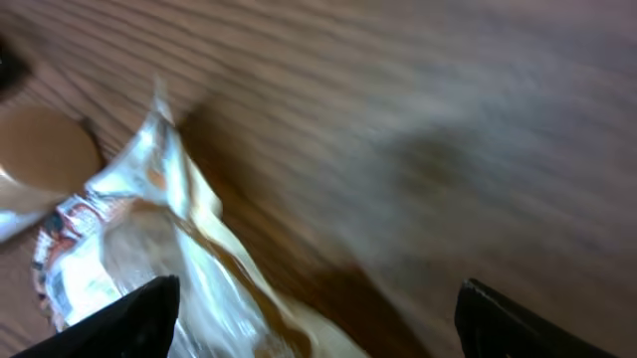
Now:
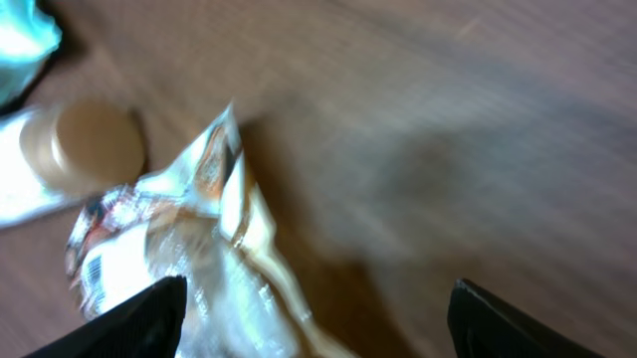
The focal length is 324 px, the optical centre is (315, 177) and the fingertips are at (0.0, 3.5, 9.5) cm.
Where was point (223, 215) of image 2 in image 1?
[173, 199]
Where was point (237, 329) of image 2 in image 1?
[204, 315]
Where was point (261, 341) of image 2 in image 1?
[231, 322]
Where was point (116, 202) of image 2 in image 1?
[72, 208]
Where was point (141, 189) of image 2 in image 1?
[93, 189]
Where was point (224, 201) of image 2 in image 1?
[172, 185]
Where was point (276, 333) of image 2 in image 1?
[244, 312]
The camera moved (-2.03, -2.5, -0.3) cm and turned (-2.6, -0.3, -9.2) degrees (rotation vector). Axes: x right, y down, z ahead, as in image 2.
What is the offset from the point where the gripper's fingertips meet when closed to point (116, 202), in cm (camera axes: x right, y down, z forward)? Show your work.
In image 1: (72, 208)
Lens distortion: small
Without the rotation = (72, 208) rotated by (2.6, 0.3, 9.2) degrees = (74, 154)
Shift in y = 154 - 202 = -48 px
Pixels from centre = 154 - 177 = -23 px
Depth = (focal length × move down - pixels from centre × move ahead) / shift = (324 × (-2.5) - (-23) × (-0.3)) / (-48) = (-810 - 6.9) / (-48) = -816.9 / (-48) = 17.0 cm
Right of the camera = (x - centre x) × depth / focal length = (116 - 315) × 17.0 / 324 = -10.4 cm
Down from the camera = (y - centre y) × depth / focal length = (202 - 177) × 17.0 / 324 = 1.3 cm
From the fingertips = (right, down, depth) - fingertips = (-10.4, 1.3, 17.0) - (0.0, 3.5, 9.5) = (-10.4, -2.2, 7.5) cm
Between the fingers? no
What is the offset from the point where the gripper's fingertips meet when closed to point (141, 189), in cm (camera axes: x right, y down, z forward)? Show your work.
In image 1: (93, 189)
Lens distortion: small
Without the rotation = (93, 189) rotated by (2.6, 0.3, 9.2) degrees = (97, 139)
Shift in y = 139 - 189 = -50 px
Pixels from centre = 139 - 177 = -38 px
Depth = (focal length × move down - pixels from centre × move ahead) / shift = (324 × (-2.5) - (-38) × (-0.3)) / (-50) = (-810 - 11.4) / (-50) = -821.4 / (-50) = 16.4 cm
Right of the camera = (x - centre x) × depth / focal length = (141 - 315) × 16.4 / 324 = -8.8 cm
Down from the camera = (y - centre y) × depth / focal length = (189 - 177) × 16.4 / 324 = 0.6 cm
From the fingertips = (right, down, depth) - fingertips = (-8.8, 0.6, 16.4) - (0.0, 3.5, 9.5) = (-8.8, -2.9, 6.9) cm
Between the fingers? no
